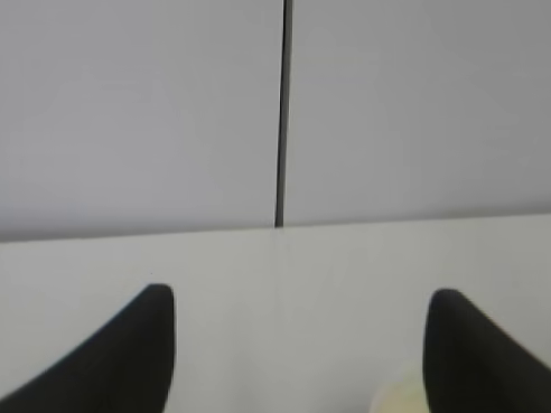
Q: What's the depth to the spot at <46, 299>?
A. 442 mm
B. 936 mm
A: A.
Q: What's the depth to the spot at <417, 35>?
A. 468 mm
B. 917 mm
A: A.
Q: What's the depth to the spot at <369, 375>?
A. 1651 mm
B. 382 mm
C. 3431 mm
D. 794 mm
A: B.
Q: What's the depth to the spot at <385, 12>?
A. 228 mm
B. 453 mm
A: B.
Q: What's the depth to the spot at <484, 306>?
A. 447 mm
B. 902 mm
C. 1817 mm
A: A.
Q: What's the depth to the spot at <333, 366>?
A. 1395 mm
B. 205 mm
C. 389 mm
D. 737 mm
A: C.
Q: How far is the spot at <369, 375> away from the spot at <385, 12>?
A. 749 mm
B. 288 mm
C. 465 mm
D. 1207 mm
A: B.
